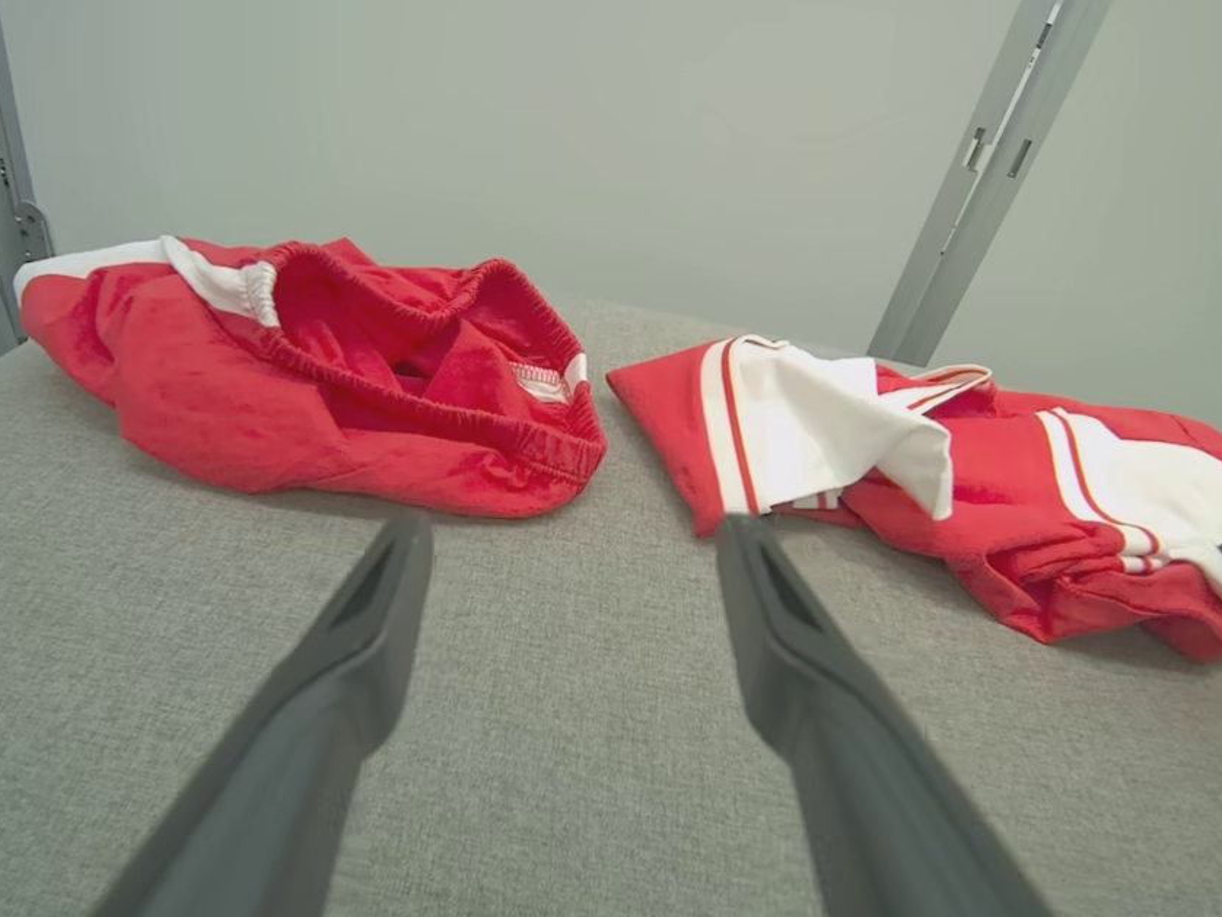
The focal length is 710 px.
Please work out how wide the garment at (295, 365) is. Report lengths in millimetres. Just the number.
92
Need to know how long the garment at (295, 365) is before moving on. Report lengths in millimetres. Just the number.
230
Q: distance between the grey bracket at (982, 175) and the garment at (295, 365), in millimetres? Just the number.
729
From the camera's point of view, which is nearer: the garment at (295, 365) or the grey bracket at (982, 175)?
garment
